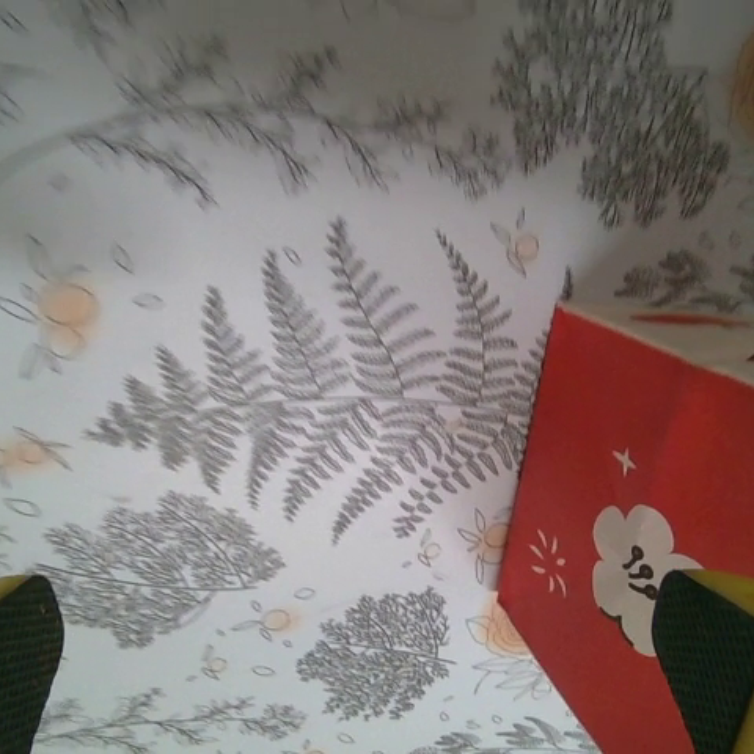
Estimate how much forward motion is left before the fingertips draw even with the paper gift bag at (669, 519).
43 millimeters
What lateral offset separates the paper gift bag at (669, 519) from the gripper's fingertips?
right by 73 millimeters
